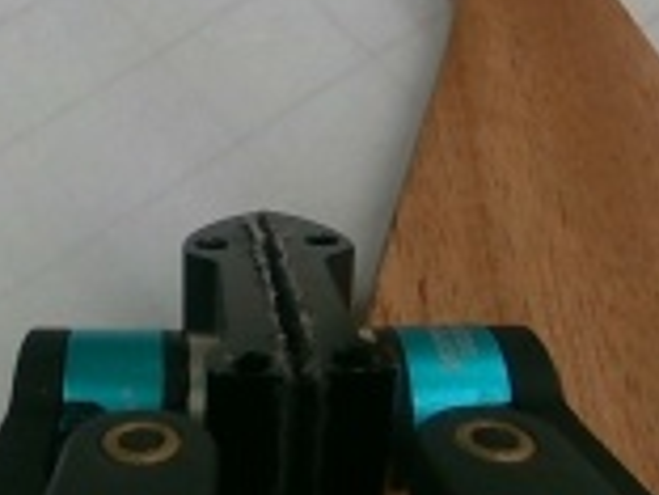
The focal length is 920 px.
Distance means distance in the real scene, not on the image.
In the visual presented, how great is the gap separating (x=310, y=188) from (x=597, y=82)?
1.60 inches

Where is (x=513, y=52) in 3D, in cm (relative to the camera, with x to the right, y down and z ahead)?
(2.4, -2.6, 13.2)

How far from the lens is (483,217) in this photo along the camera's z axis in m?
0.120

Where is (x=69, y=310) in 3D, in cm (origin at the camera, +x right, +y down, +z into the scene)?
(-3.3, 0.8, 11.3)

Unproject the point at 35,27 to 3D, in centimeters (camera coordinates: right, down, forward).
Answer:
(-4.4, -3.3, 13.2)

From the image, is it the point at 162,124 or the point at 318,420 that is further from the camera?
the point at 162,124

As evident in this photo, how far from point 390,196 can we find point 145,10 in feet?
0.153

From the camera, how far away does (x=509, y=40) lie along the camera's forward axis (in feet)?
0.435

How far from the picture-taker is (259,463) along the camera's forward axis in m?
0.073

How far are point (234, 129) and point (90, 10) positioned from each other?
30 millimetres

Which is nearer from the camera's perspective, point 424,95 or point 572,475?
point 572,475

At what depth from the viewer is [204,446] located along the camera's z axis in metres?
0.064

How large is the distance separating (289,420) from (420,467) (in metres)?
0.011

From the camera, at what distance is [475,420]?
0.071m

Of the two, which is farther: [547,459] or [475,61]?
[475,61]

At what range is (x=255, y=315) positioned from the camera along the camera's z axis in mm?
80

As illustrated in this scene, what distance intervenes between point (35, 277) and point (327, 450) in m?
0.058

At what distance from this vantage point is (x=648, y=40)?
0.448ft

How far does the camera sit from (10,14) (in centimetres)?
13.3

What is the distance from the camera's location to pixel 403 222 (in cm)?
12.0
